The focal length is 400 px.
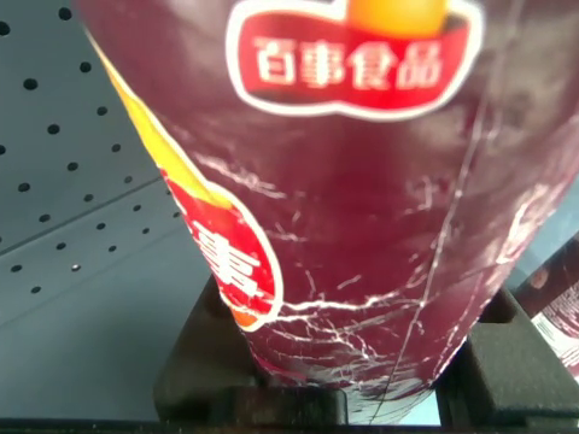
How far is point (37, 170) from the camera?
20.7 centimetres

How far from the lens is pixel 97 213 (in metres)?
0.25

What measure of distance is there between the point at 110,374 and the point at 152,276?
67mm

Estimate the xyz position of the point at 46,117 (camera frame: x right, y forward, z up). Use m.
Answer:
(-0.116, 0.194, 0.047)

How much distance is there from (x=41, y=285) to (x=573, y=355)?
32.3 cm

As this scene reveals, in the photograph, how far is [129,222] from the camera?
0.27 meters

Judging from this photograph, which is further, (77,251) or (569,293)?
(77,251)

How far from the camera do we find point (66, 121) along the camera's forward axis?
0.20 metres

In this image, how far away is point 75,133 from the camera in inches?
8.20

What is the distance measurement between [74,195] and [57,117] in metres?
0.05

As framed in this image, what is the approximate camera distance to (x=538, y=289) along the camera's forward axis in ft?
0.74

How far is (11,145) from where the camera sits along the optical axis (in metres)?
0.19

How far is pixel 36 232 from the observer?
0.753 ft

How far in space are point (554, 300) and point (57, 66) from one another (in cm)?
28.2

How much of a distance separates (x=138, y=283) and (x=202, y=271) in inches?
1.69

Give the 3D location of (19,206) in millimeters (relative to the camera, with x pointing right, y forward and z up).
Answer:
(-141, 213, 5)

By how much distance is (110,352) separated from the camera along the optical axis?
245mm

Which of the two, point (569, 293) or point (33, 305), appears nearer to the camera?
point (569, 293)

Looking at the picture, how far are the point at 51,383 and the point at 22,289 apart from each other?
5.9cm

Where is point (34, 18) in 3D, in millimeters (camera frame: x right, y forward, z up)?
(-104, 167, 81)
